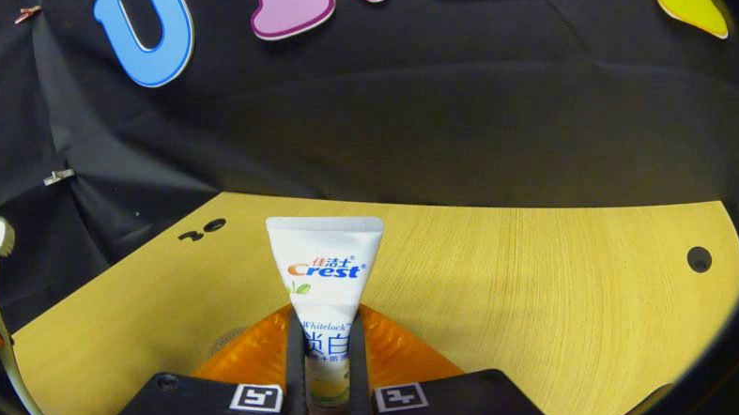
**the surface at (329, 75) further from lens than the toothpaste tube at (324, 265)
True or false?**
True.

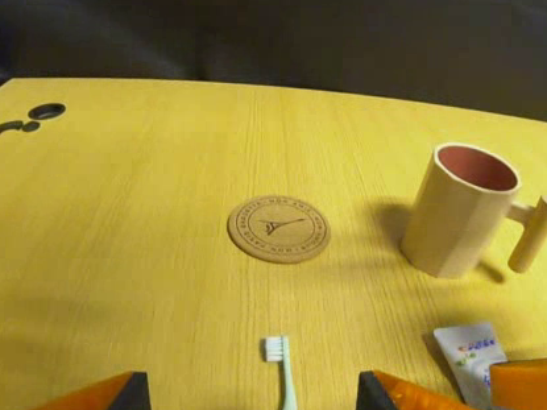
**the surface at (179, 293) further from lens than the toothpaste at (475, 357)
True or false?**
True.

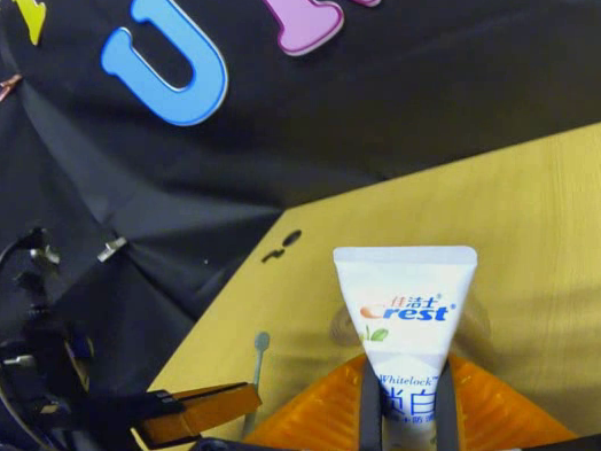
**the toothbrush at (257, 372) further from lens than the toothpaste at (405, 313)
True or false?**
True.

